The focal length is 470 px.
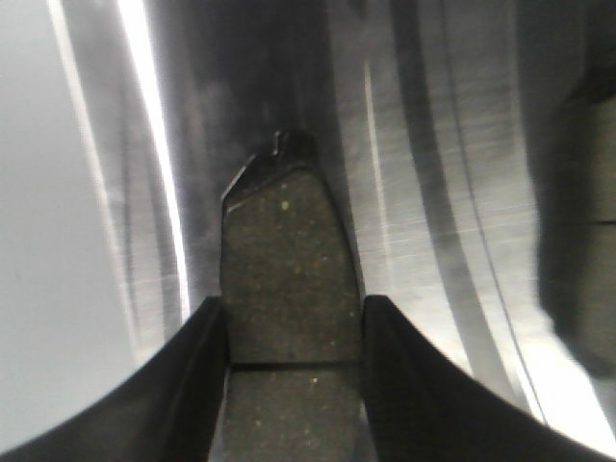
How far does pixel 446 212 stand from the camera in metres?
0.182

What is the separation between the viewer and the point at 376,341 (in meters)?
0.097

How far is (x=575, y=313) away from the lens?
0.609ft

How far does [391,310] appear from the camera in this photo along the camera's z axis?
4.02 inches

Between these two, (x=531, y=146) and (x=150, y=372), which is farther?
(x=531, y=146)

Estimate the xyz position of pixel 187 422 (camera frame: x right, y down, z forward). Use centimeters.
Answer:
(-1.7, 3.3, 7.6)

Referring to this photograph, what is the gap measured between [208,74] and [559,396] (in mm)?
190

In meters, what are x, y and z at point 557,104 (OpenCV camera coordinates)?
(0.095, -0.039, 0.172)

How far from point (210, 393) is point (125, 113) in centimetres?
11.3

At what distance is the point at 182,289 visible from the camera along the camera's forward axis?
7.36 inches

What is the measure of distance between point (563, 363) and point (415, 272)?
0.072m

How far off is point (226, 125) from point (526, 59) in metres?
0.110

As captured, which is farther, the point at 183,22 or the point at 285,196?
the point at 183,22

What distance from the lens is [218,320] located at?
0.104 meters

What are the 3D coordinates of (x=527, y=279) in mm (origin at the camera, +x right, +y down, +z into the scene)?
(92, 26, 187)

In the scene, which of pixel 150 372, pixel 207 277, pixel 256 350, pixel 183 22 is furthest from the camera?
pixel 207 277

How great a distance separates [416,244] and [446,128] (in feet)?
0.150

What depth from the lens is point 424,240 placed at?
0.607 feet

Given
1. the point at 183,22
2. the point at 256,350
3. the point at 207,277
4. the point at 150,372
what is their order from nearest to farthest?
the point at 150,372 → the point at 256,350 → the point at 183,22 → the point at 207,277

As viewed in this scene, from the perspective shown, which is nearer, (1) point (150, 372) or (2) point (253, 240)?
(1) point (150, 372)

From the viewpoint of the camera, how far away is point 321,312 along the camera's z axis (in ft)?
0.355

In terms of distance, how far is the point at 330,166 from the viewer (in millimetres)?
177
